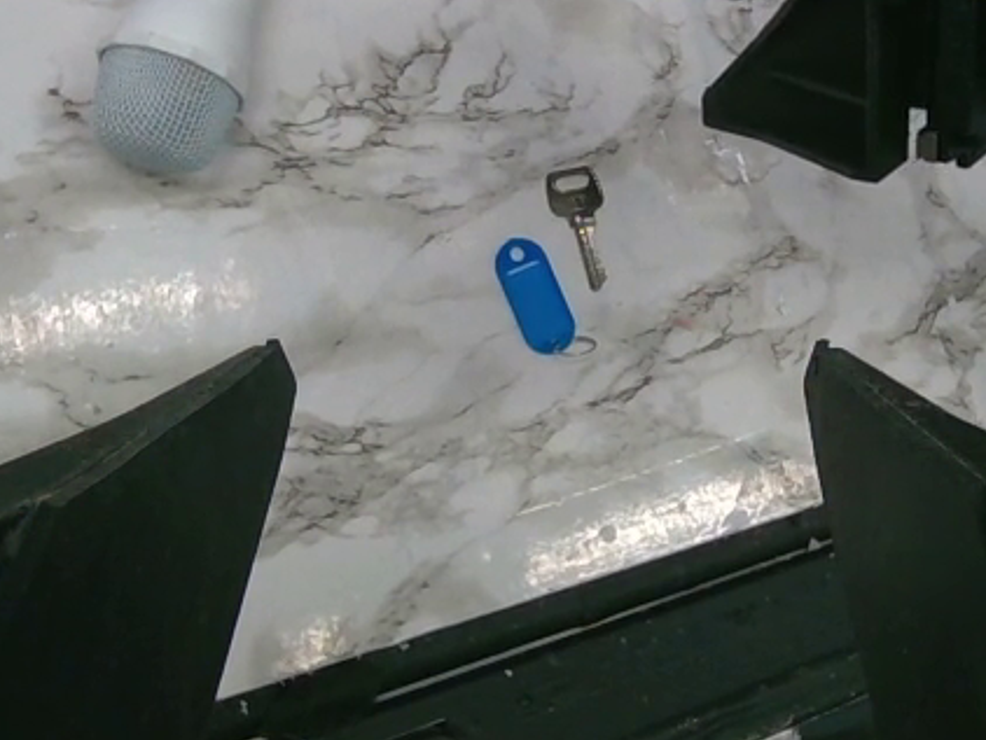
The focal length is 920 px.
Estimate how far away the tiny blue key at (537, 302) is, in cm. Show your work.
Physical size ≈ 4.8 cm
Edge pixels: (511, 242), (558, 351)
Apparent size = √((558 - 511)² + (351 - 242)²) = 119 px
Depth = focal length × physical size / apparent size = 920 × 4.8 / 119 = 37.1 cm
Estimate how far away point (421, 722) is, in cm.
33.2
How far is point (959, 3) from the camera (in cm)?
23.2
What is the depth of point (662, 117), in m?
0.409
